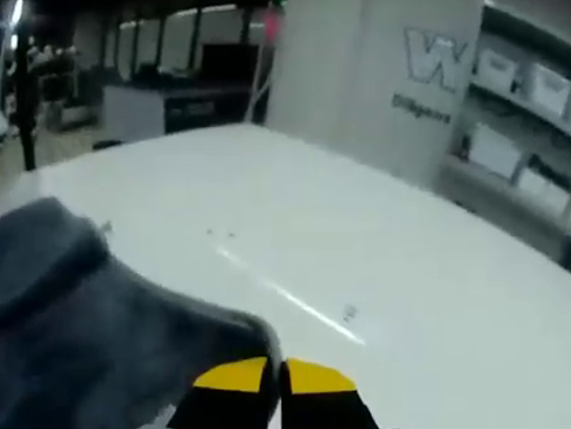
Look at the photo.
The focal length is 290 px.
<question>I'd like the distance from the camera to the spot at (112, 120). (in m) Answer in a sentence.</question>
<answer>From the lens, the spot at (112, 120) is about 2.250 m away.</answer>
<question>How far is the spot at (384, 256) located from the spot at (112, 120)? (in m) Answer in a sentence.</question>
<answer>As the crow flies, the spot at (384, 256) to the spot at (112, 120) is 2.691 m.</answer>
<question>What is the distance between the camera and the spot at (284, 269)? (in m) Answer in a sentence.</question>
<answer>The camera is separated from the spot at (284, 269) by 0.373 m.</answer>
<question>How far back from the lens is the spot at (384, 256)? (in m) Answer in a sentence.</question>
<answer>From the look of it, the spot at (384, 256) is 0.446 m from the camera.</answer>
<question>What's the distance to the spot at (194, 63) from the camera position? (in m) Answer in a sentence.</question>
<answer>The range from the camera to the spot at (194, 63) is 3.707 m.</answer>
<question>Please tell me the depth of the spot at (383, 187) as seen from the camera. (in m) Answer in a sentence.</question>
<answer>Measured from the camera, the spot at (383, 187) is 0.722 m away.</answer>
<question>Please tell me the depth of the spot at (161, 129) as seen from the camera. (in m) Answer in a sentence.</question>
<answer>In this image, the depth of the spot at (161, 129) is roughly 2.030 m.</answer>
